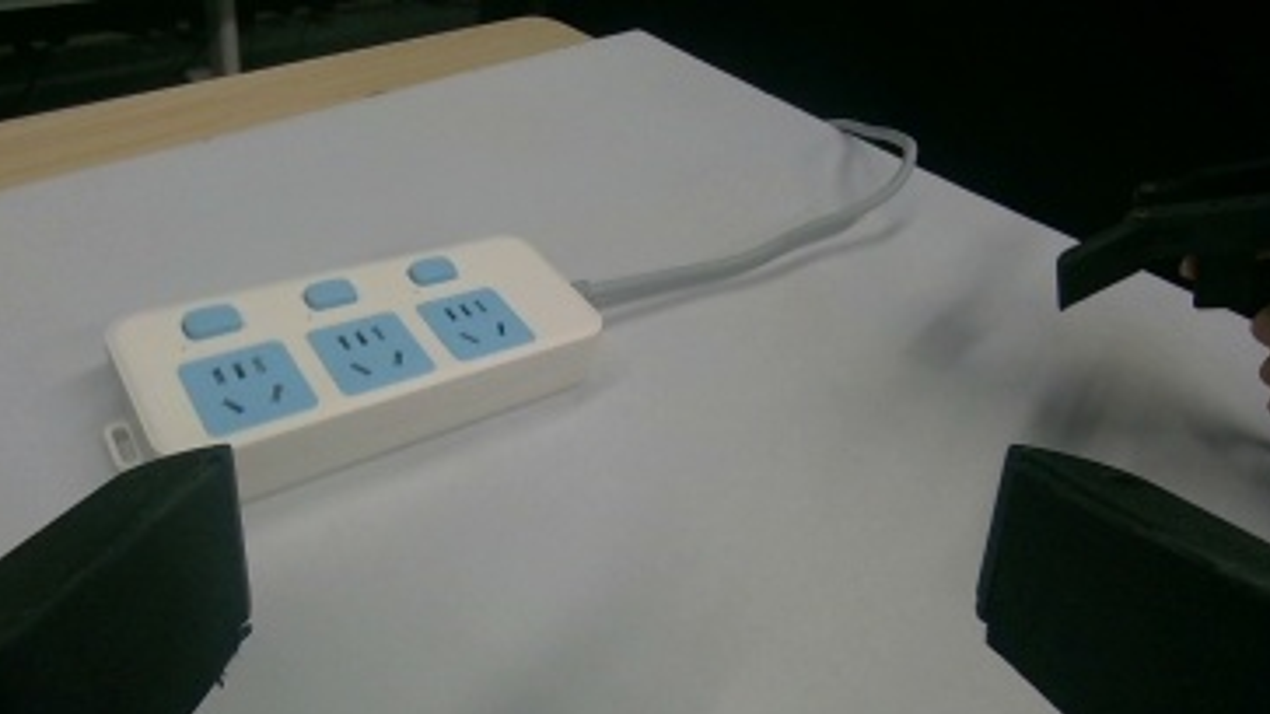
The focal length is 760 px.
**Question:** What is the true length of the power strip at pixel <316, 369>, not its size in pixels?
[A] 13.0 inches
[B] 6.5 inches
**Answer:** B

